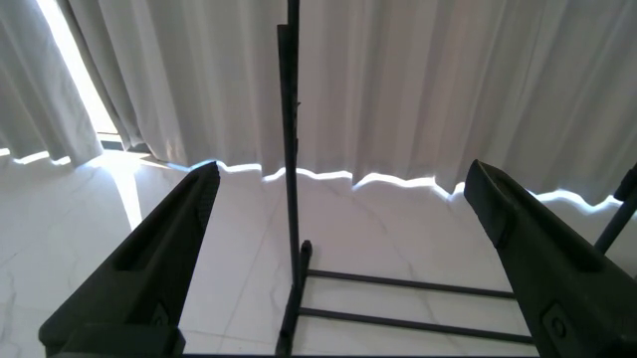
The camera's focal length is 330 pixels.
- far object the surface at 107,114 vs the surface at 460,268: the surface at 107,114
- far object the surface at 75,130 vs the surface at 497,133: the surface at 75,130
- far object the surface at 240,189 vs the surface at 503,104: the surface at 240,189
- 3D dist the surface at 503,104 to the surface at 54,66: 6.0 ft
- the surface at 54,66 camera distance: 4.4 ft
